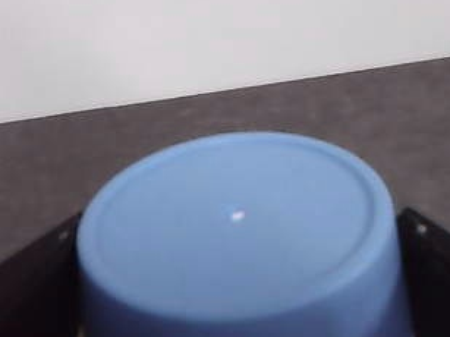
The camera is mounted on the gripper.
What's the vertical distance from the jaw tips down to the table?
249mm.
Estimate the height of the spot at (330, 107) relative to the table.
0mm.
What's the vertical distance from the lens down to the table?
338mm.
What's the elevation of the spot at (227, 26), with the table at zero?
76mm.
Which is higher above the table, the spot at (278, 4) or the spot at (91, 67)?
The spot at (278, 4).
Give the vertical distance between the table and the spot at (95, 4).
110mm.
